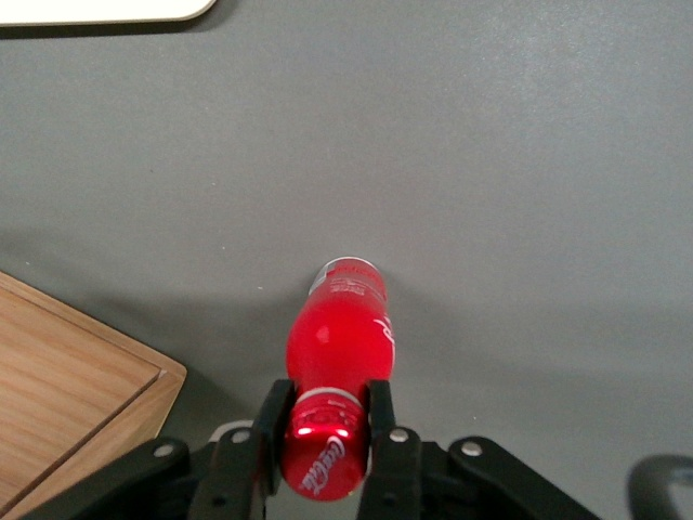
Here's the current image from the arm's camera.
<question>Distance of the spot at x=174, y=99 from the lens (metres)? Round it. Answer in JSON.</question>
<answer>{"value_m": 0.28}</answer>
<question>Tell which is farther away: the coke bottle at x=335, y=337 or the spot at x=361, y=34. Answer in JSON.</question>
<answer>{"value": "spot at x=361, y=34"}</answer>
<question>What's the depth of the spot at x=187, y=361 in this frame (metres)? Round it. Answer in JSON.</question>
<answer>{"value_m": 0.32}</answer>
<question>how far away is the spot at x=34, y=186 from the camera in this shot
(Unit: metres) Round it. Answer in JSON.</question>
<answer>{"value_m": 0.30}</answer>
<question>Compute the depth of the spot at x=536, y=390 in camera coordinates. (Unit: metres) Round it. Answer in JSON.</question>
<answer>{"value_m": 0.32}</answer>
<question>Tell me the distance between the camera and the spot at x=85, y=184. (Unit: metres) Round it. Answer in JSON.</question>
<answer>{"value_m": 0.30}</answer>
